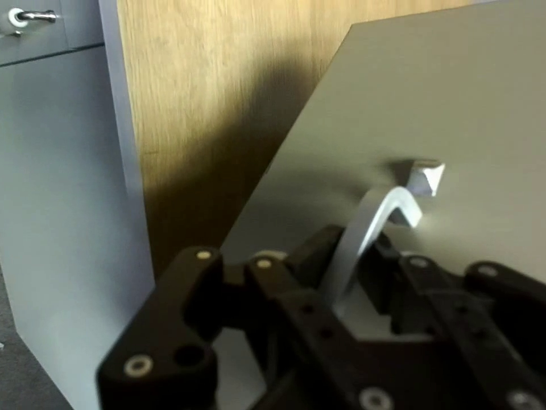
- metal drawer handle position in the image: (363,237)
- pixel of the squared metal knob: (424,177)
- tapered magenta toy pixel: Not in view
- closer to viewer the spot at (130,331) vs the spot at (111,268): The spot at (130,331)
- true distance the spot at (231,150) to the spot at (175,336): 31.2 centimeters
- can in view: N
